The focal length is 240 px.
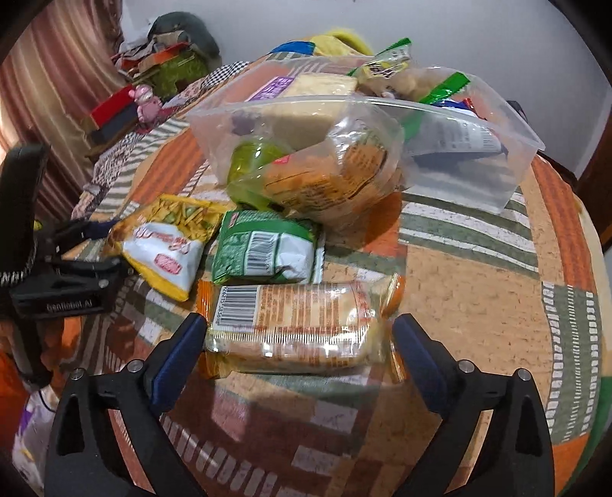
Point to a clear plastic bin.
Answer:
(509, 168)

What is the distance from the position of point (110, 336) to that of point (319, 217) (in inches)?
7.40

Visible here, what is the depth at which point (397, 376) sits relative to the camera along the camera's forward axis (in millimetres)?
92

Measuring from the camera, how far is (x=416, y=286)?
0.117 m

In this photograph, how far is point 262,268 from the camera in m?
0.117

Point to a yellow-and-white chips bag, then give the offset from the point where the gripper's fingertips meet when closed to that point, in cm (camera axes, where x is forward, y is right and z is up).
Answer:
[168, 245], offset (0.4, -8.3, 4.2)

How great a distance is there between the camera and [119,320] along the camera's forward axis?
14.8 centimetres

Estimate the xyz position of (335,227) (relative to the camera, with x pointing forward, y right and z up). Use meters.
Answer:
(0.132, 0.020, 0.015)

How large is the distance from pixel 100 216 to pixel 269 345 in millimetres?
422

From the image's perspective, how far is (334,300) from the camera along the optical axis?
99mm

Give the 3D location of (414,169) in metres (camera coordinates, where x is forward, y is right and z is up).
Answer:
(0.137, 0.076, 0.056)

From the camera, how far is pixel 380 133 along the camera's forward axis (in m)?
0.099

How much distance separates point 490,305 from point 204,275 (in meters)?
0.178

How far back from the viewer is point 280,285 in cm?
10.9

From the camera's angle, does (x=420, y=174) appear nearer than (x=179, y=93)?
Yes

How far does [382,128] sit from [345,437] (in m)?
0.147

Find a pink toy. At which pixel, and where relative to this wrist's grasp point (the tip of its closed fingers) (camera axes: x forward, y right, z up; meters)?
(147, 101), offset (0.592, -0.670, 0.709)

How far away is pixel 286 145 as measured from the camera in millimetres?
146

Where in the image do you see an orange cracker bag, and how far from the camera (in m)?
(329, 180), 0.099 m

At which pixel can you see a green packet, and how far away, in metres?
[264,249], 0.119 metres

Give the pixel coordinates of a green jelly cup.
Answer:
(253, 164)

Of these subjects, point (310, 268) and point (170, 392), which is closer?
point (170, 392)

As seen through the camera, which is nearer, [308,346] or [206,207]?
[308,346]
